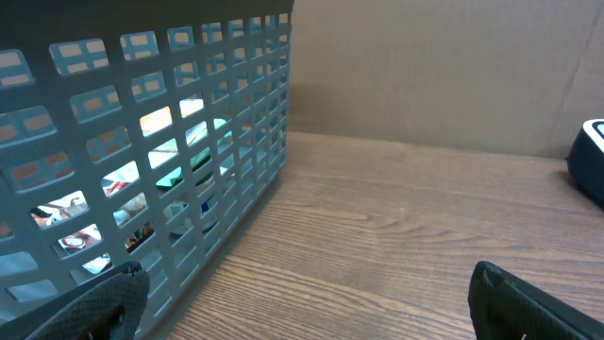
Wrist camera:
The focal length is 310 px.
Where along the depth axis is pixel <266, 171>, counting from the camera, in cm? 41.3 centimeters.
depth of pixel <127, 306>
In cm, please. 8.4 centimeters.
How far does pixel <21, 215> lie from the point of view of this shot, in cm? 14.0 centimeters.
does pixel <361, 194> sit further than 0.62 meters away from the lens Nope.
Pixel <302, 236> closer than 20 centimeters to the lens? Nope.
